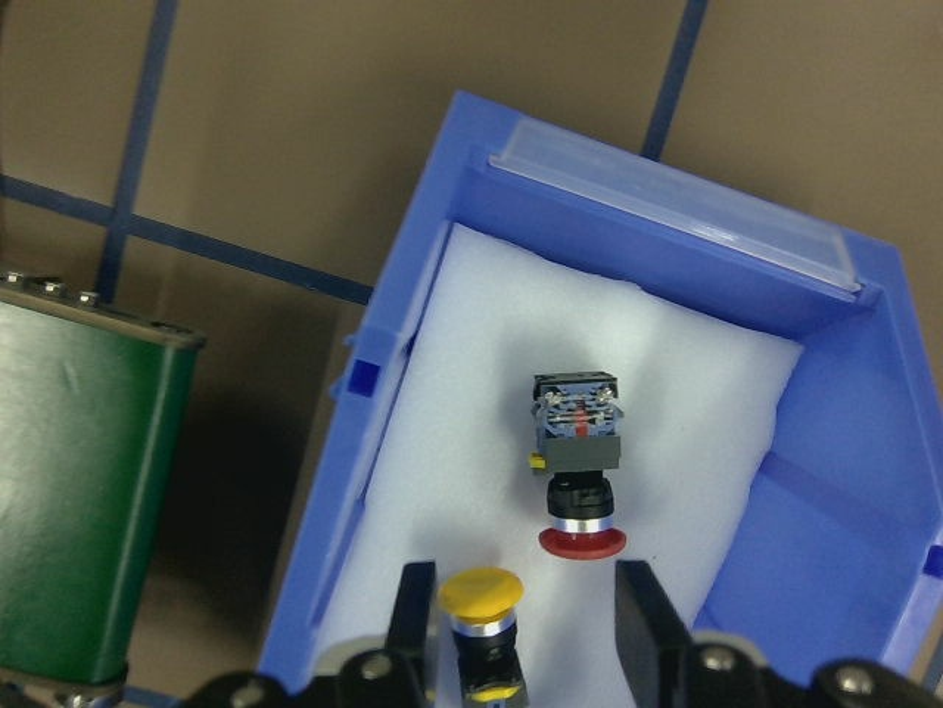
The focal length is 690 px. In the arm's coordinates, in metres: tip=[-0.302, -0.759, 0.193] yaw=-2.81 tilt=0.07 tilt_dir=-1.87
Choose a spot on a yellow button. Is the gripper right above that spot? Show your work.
Yellow button: pixel (479, 596)
Spot straight below the gripper: (486, 458)
Gap right in the image: about -0.006 m
Gap up in the image: about -0.056 m
Image right, in the arm's axes = (cos(yaw), sin(yaw)) = (cos(-2.81), sin(-2.81)) = (-0.946, -0.326)
Image up, in the arm's axes = (-sin(yaw), cos(yaw)) = (0.326, -0.946)
Move = gap right * image right + gap up * image up = -0.006 * (-0.946, -0.326) + (-0.056) * (0.326, -0.946) = (-0.013, 0.055) m
Goal = tip + move = (-0.302, -0.759) + (-0.013, 0.055) = (-0.315, -0.704) m
Distance to move = sqrt((-0.013)^2 + 0.055^2) = 0.057 m
Lined up (within 0.02 m)? 0.057 >= 0.02, so no
